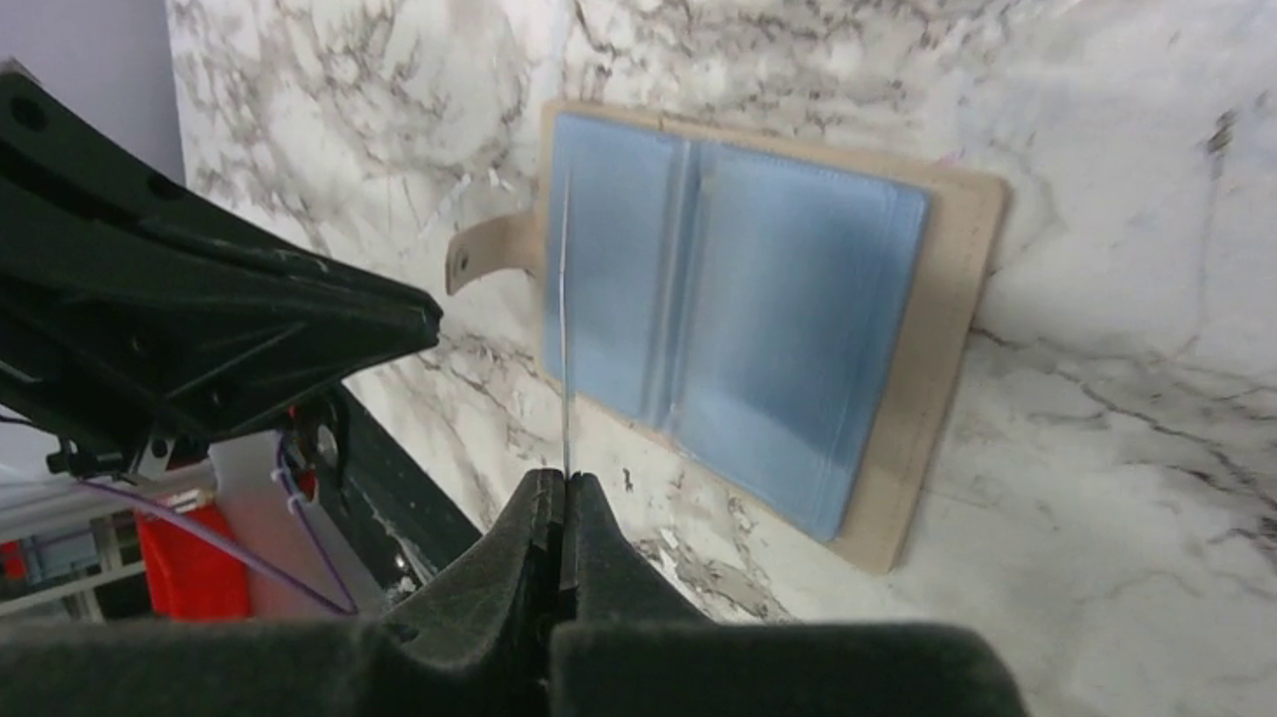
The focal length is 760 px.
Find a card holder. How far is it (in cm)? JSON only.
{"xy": [742, 255], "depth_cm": 21.4}
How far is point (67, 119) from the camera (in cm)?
19.1
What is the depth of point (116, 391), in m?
0.213
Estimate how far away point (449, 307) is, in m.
0.357
